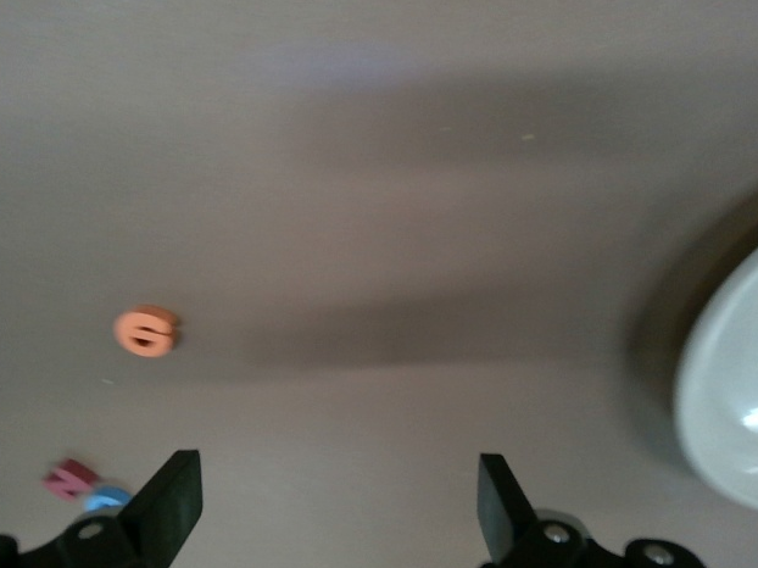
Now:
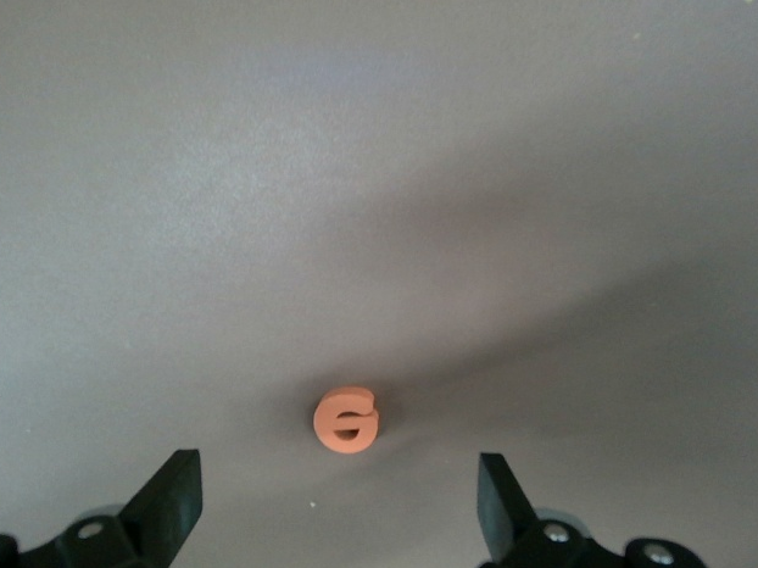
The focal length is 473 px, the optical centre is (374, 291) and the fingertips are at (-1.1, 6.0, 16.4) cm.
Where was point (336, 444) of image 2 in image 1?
[131, 348]
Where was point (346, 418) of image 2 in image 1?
[143, 331]
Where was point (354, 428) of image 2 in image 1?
[149, 339]
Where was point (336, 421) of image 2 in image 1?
[134, 331]
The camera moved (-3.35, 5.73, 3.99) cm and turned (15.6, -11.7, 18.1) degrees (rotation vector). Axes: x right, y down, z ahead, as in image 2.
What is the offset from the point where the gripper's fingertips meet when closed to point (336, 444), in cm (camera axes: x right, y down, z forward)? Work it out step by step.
Same point in image 1: (131, 348)
Lens distortion: small
Without the rotation = (131, 348) rotated by (-15.6, 11.7, -18.1) degrees = (276, 536)
Shift in y = 536 − 444 = 92 px
Pixels from centre = 536 − 291 = 245 px
Depth = (focal length × move down − pixels from centre × move ahead) ÷ shift = (473 × 5.73 − 245 × 3.99) ÷ 92 = (2710.29 − 977.55) ÷ 92 = 1732.74 ÷ 92 = 18.8 cm
Right of the camera = (x − centre x) × depth ÷ focal length = (336 − 374) × 18.8 ÷ 473 = -1.5 cm
Down from the camera = (y − centre y) × depth ÷ focal length = (444 − 291) × 18.8 ÷ 473 = 6.1 cm
From the fingertips = (right, down, depth) − fingertips = (-1.5, 6.1, 18.8) − (-1.1, 6.0, 16.4) = (-0.4, 0.1, 2.4) cm
Between the fingers? no
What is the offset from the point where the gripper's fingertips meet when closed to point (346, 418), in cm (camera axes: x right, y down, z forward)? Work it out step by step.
Same point in image 1: (143, 331)
Lens distortion: small
Without the rotation = (143, 331) rotated by (-15.6, 11.7, -18.1) degrees = (283, 515)
Shift in y = 515 − 418 = 97 px
Pixels from centre = 515 − 291 = 224 px
Depth = (focal length × move down − pixels from centre × move ahead) ÷ shift = (473 × 5.73 − 224 × 3.99) ÷ 97 = (2710.29 − 893.76) ÷ 97 = 1816.53 ÷ 97 = 18.7 cm
Right of the camera = (x − centre x) × depth ÷ focal length = (346 − 374) × 18.7 ÷ 473 = -1.1 cm
Down from the camera = (y − centre y) × depth ÷ focal length = (418 − 291) × 18.7 ÷ 473 = 5.0 cm
From the fingertips = (right, down, depth) − fingertips = (-1.1, 5.0, 18.7) − (-1.1, 6.0, 16.4) = (0.0, -1.0, 2.3) cm
Between the fingers? no
